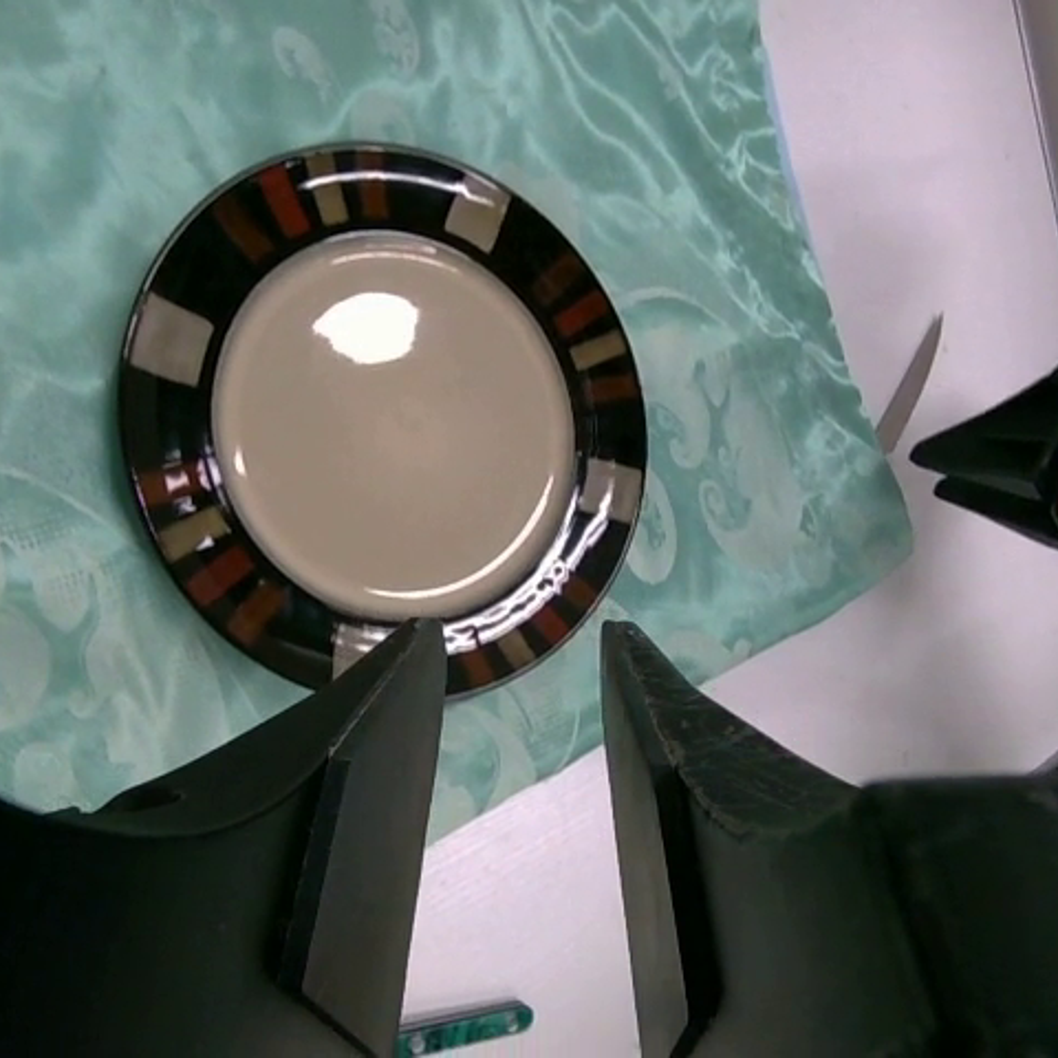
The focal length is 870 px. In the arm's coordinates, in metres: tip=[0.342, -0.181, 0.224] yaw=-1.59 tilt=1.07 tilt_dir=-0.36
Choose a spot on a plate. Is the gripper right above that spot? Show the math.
Plate: at (384, 424)
Going straight down, the gripper lands at: (257, 626)
Gap right in the image ~ 0.050 m
Gap up in the image ~ 0.081 m
Image right, in the arm's axes = (cos(yaw), sin(yaw)) = (cos(-1.59), sin(-1.59)) = (-0.019, -1.000)
Image up, in the arm's axes = (-sin(yaw), cos(yaw)) = (1.000, -0.019)
Move = gap right * image right + gap up * image up = 0.050 * (-0.019, -1.000) + 0.081 * (1.000, -0.019) = (0.080, -0.052) m
Goal = tip + move = (0.342, -0.181) + (0.080, -0.052) = (0.422, -0.233) m
Distance to move = sqrt(0.080**2 + (-0.052)**2) = 0.095 m
Lined up (within 0.02 m)? 0.095 >= 0.02, so no
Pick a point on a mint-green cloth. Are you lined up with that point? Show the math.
Mint-green cloth: at (27, 142)
Going straight down, the gripper lands at: (257, 626)
Gap right in the image ~ -0.079 m
Gap up in the image ~ 0.164 m
Image right, in the arm's axes = (cos(yaw), sin(yaw)) = (cos(-1.59), sin(-1.59)) = (-0.019, -1.000)
Image up, in the arm's axes = (-sin(yaw), cos(yaw)) = (1.000, -0.019)
Move = gap right * image right + gap up * image up = -0.079 * (-0.019, -1.000) + 0.164 * (1.000, -0.019) = (0.166, 0.076) m
Goal = tip + move = (0.342, -0.181) + (0.166, 0.076) = (0.508, -0.105) m
Distance to move = sqrt(0.166**2 + 0.076**2) = 0.183 m
Lined up (within 0.02 m)? 0.183 >= 0.02, so no
